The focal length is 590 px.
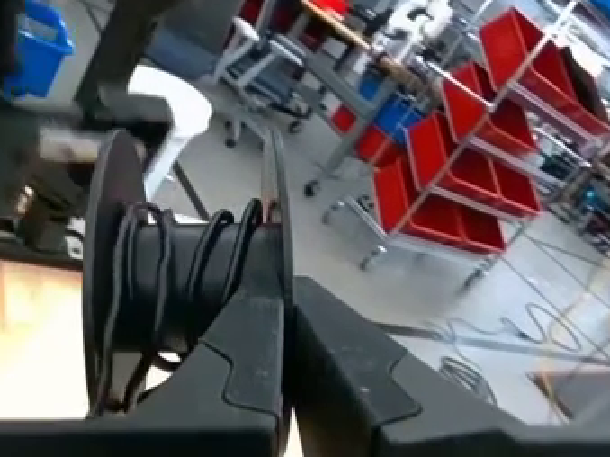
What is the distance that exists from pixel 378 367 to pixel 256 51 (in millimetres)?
3827

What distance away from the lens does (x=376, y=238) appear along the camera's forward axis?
12.200ft

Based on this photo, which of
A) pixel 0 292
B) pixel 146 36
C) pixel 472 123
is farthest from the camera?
pixel 472 123

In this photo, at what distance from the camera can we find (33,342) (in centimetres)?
57.5

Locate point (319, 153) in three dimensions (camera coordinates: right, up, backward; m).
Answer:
(0.093, 0.569, -4.442)

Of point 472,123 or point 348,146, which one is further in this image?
point 348,146

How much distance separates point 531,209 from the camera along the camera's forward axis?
3769 millimetres

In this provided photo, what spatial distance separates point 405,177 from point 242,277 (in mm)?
3367

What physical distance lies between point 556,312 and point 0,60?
4847mm

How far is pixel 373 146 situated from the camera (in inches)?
144.86

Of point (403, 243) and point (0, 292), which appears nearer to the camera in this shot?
point (0, 292)

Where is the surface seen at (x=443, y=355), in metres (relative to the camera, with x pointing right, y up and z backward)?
(0.678, -0.631, -3.067)

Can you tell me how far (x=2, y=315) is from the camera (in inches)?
22.71

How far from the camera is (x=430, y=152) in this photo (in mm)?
3312

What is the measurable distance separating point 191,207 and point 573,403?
2304mm

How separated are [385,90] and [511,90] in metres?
0.780

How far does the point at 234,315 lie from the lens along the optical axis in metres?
0.084

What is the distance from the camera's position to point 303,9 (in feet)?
13.234

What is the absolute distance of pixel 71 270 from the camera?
2.282 feet

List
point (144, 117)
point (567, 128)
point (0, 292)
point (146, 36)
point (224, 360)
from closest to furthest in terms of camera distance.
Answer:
point (224, 360) < point (144, 117) < point (146, 36) < point (0, 292) < point (567, 128)

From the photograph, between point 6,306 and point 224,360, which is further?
point 6,306

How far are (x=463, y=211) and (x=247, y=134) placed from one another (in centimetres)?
152.3

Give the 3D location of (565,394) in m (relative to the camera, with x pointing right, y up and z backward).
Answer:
(1.394, -0.896, -3.403)
